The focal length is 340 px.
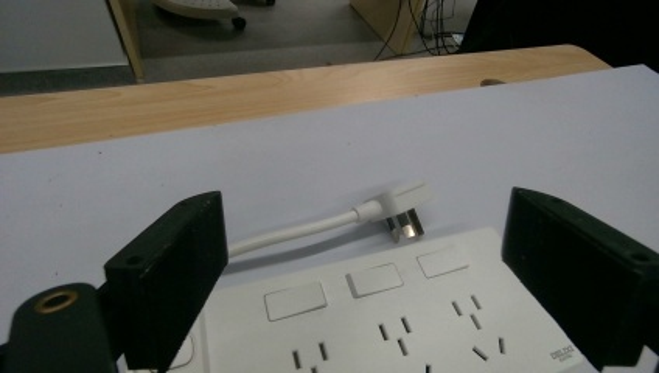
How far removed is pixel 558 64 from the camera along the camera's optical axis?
491 mm

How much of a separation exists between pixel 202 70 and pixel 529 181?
1362mm

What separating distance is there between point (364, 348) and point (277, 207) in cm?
11.1

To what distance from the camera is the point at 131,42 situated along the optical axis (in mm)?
1196

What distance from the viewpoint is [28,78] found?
1141mm

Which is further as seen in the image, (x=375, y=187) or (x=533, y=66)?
(x=533, y=66)

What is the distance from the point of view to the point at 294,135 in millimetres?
282

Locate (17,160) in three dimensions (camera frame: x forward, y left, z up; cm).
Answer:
(22.8, 21.3, 1.8)

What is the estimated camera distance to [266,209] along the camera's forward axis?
232 mm

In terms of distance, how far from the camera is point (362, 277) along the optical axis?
18.0 centimetres

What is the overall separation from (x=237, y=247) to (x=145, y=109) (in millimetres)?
196

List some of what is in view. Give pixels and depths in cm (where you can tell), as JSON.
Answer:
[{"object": "white cable", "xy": [296, 232]}, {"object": "angled plug", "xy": [400, 205], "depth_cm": 20.9}, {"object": "power strip", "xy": [389, 310], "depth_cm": 17.3}]

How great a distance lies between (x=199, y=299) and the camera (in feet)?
0.269

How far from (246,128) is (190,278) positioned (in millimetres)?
217

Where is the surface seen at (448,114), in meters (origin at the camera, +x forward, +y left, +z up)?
(0.333, -0.117, 0.072)

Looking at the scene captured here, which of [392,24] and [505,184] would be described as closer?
[505,184]

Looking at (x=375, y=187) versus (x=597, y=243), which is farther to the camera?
(x=375, y=187)

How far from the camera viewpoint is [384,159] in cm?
28.0
